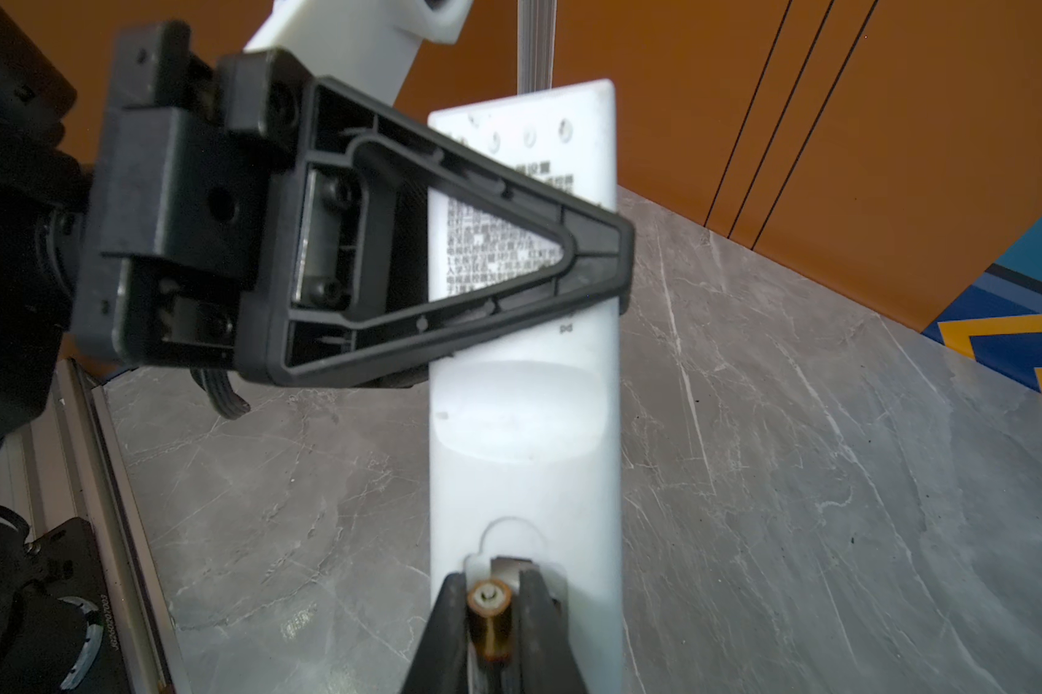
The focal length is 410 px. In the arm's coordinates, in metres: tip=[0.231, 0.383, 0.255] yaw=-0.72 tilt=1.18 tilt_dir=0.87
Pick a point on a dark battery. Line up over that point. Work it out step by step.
Dark battery: at (490, 612)
Spot straight below the gripper: (494, 592)
Gap right in the image ≈ -0.001 m
Gap up in the image ≈ -0.005 m
Image right, in the arm's axes = (cos(yaw), sin(yaw)) = (cos(-0.72), sin(-0.72)) = (0.752, -0.659)
Image up, in the arm's axes = (-sin(yaw), cos(yaw)) = (0.659, 0.752)
Move = gap right × image right + gap up × image up = -0.001 × (0.752, -0.659) + (-0.005) × (0.659, 0.752) = (-0.004, -0.003) m
New position = tip + move = (0.231, 0.383) + (-0.004, -0.003) = (0.227, 0.380) m
Distance to move = √((-0.004)² + (-0.003)²) = 0.005 m
Lined up to begin with (within 0.02 m)? 0.005 < 0.02, so yes
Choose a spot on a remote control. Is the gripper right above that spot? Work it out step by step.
Remote control: at (524, 415)
Spot straight below the gripper: (494, 592)
Gap right in the image ≈ 0.008 m
Gap up in the image ≈ 0.031 m
Image right, in the arm's axes = (cos(yaw), sin(yaw)) = (cos(-0.72), sin(-0.72)) = (0.752, -0.659)
Image up, in the arm's axes = (-sin(yaw), cos(yaw)) = (0.659, 0.752)
Move = gap right × image right + gap up × image up = 0.008 × (0.752, -0.659) + 0.031 × (0.659, 0.752) = (0.026, 0.018) m
New position = tip + move = (0.231, 0.383) + (0.026, 0.018) = (0.257, 0.401) m
Distance to move = √(0.026² + 0.018²) = 0.032 m
Lined up (within 0.02 m)? 0.032 ≥ 0.02, so no
